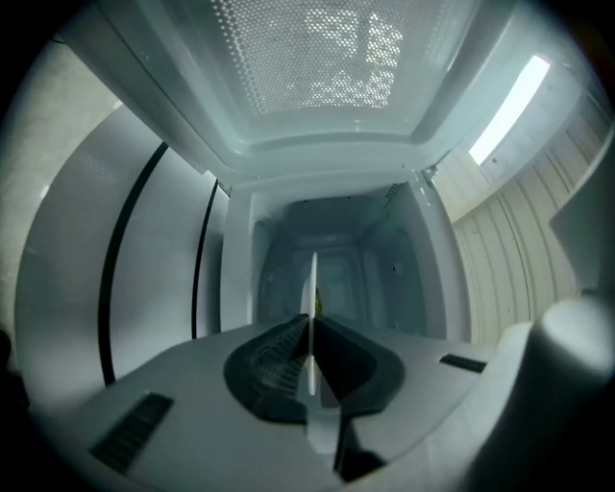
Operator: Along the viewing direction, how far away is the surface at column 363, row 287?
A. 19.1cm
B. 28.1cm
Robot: B
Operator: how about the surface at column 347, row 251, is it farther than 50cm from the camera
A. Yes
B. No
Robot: B
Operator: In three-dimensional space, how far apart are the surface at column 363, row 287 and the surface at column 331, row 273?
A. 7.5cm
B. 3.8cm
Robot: A
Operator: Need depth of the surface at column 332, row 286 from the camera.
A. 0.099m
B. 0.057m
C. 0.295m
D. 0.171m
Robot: C
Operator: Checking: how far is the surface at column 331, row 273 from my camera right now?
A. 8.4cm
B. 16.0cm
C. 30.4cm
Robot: C
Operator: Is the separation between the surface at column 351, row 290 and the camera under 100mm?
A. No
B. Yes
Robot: A
